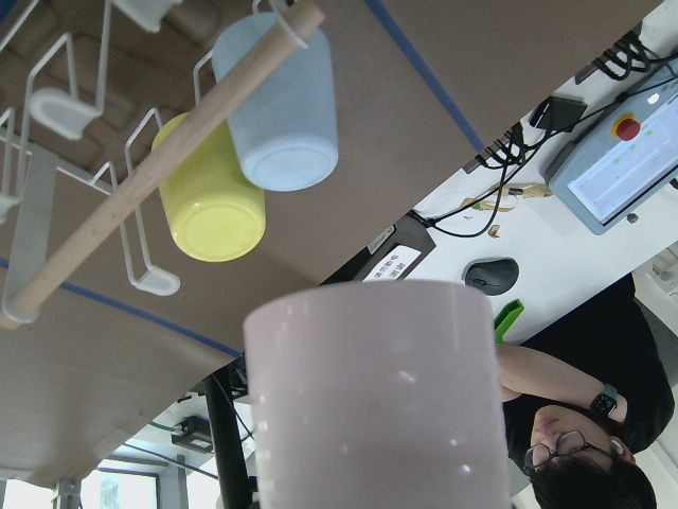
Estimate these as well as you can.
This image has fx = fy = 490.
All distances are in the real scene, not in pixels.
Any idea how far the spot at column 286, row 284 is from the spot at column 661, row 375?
It's about 92.4 centimetres.
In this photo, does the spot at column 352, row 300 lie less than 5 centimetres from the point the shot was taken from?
no
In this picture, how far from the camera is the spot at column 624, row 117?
Roughly 66.6 centimetres from the viewpoint.
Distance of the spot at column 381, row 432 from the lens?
9.3 centimetres or so.
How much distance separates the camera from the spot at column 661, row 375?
I'd say 106.1 centimetres.
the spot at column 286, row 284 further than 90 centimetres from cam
no
